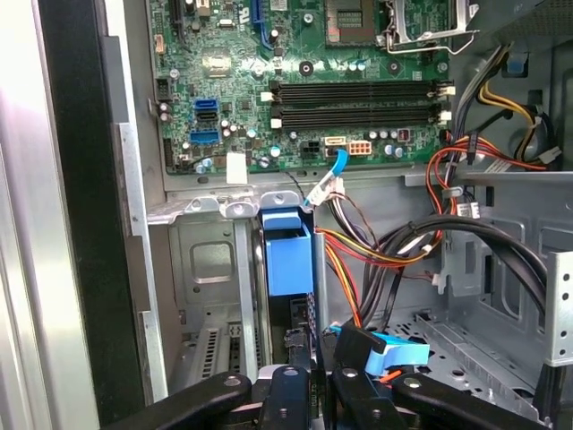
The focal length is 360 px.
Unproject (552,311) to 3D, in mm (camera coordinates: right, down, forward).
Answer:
(136, 47, 179)

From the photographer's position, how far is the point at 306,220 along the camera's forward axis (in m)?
0.169

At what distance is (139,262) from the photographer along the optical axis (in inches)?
5.67

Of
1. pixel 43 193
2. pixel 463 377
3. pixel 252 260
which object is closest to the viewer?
pixel 252 260

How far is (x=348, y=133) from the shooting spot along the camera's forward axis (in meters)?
0.299

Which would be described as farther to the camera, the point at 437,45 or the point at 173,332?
the point at 437,45

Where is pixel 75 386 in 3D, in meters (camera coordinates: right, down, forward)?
(-0.190, 0.151, 0.316)

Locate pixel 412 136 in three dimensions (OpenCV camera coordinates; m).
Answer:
(0.110, -0.072, 0.308)

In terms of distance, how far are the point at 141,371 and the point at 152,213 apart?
0.235ft

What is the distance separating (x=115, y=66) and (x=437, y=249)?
0.274 m

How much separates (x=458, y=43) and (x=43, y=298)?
41.1 cm

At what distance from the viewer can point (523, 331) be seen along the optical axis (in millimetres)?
243

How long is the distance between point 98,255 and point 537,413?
0.241m

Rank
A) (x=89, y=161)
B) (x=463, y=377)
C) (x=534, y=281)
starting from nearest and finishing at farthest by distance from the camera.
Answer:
(x=89, y=161) < (x=534, y=281) < (x=463, y=377)

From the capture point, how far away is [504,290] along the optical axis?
0.271 metres

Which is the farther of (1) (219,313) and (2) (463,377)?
(1) (219,313)

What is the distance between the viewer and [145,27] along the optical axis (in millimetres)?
269

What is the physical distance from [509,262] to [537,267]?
1.6 centimetres

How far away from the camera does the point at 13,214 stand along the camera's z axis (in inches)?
11.49

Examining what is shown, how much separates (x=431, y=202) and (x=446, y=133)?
0.060 metres

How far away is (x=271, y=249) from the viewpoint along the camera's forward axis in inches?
6.33

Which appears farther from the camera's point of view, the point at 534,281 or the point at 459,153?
the point at 459,153

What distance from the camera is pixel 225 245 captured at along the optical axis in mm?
315
